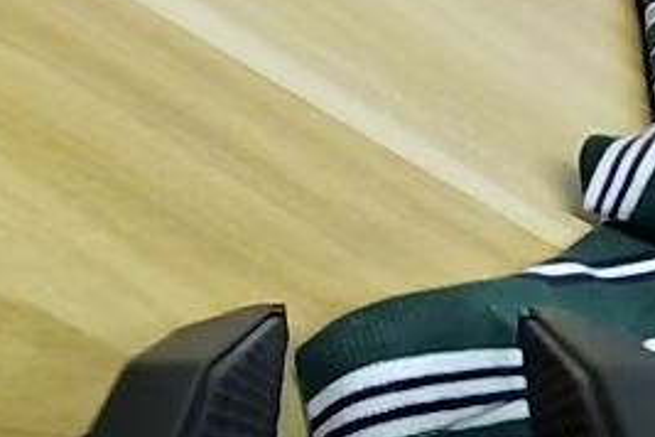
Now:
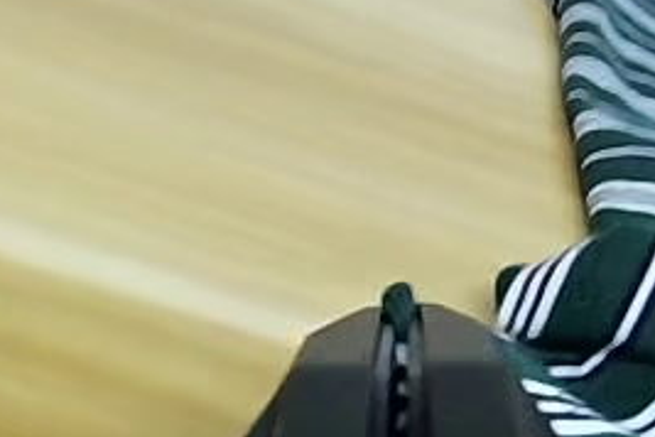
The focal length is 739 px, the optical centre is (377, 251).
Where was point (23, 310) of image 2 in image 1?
[70, 7]
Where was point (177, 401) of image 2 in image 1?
[229, 141]
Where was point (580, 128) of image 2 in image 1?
out of view
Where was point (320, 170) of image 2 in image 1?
out of view
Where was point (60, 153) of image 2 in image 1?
out of view
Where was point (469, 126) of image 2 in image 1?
out of view
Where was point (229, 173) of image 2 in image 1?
out of view
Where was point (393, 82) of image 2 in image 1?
out of view
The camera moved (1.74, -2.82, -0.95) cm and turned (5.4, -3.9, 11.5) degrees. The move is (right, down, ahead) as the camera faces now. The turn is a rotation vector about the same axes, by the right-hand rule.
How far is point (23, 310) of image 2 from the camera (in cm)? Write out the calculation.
Match in image 1: (70, 7)
Lens distortion: small
Corrected for the turn = (70, 7) rotated by (-5.4, 3.9, -11.5) degrees = (100, 144)
Shift in y = 144 - 310 = -166 px
Pixels from centre = 144 - 251 = -107 px
Depth = (focal length * move down - pixels from centre * move ahead) / shift = (739 * (-2.82) - (-107) * (-0.95)) / (-166) = (-2083.98 - 101.65) / (-166) = -2185.63 / (-166) = 13.2 cm
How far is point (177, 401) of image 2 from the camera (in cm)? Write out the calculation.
Match in image 1: (229, 141)
Lens distortion: small
Corrected for the turn = (229, 141) rotated by (-5.4, 3.9, -11.5) degrees = (270, 238)
Shift in y = 238 - 401 = -163 px
Pixels from centre = 238 - 251 = -13 px
Depth = (focal length * move down - pixels from centre * move ahead) / shift = (739 * (-2.82) - (-13) * (-0.95)) / (-163) = (-2083.98 - 12.35) / (-163) = -2096.33 / (-163) = 12.9 cm
